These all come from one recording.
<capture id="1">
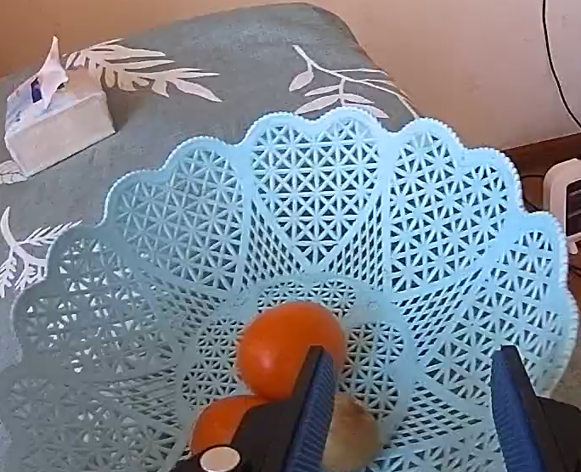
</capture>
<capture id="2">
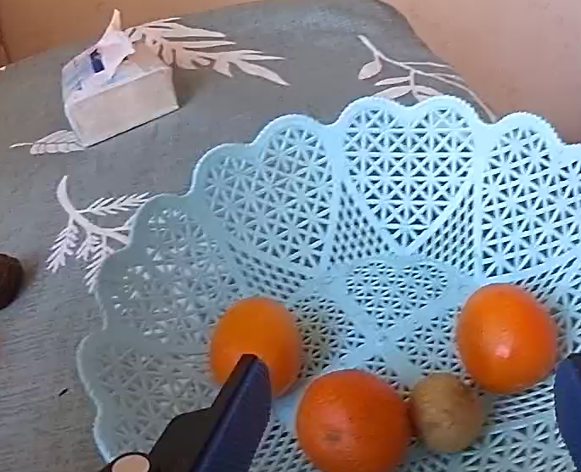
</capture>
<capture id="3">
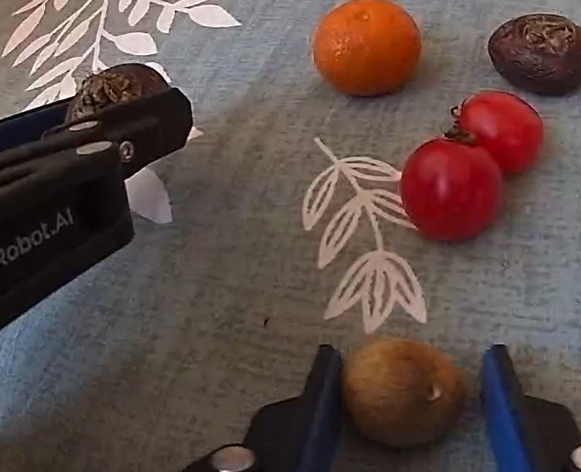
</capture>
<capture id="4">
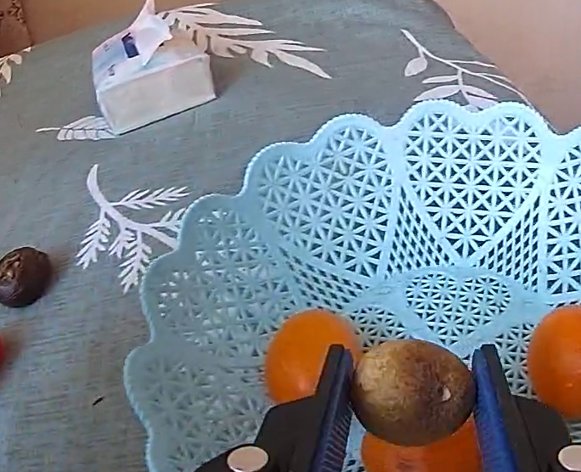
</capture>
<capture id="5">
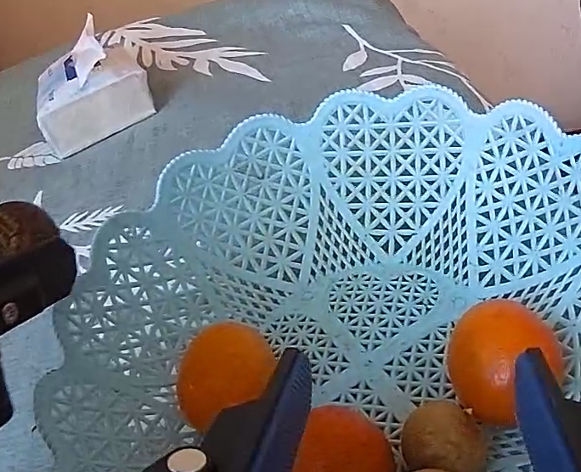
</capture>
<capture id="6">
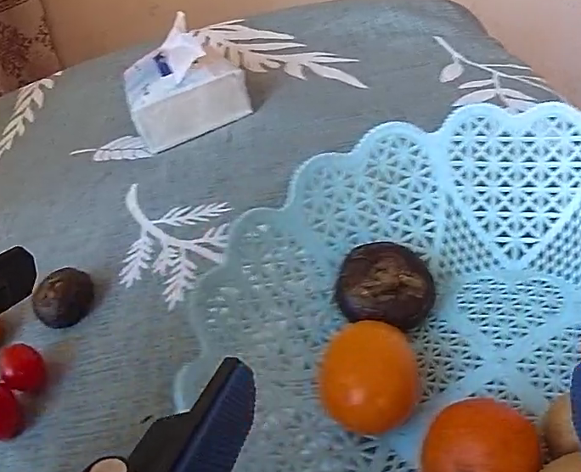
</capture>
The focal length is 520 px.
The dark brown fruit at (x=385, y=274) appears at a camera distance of 20.8 centimeters.
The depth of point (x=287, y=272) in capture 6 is 22.7 centimeters.
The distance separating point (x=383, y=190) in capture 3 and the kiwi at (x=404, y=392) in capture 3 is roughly 7.7 centimeters.
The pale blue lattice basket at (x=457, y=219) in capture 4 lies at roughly 24.1 centimeters from the camera.
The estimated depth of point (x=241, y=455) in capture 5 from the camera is 8.3 centimeters.
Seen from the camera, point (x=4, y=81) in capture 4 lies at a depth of 54.7 centimeters.
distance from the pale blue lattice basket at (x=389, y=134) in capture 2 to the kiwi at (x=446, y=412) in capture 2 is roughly 14.8 centimeters
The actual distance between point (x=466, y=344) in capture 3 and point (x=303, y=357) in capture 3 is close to 4.3 centimeters.
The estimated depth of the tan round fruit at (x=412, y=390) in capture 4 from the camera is 10.5 centimeters.
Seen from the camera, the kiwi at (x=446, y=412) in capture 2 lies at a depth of 15.8 centimeters.
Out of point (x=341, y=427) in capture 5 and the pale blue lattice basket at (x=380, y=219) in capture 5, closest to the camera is point (x=341, y=427) in capture 5.
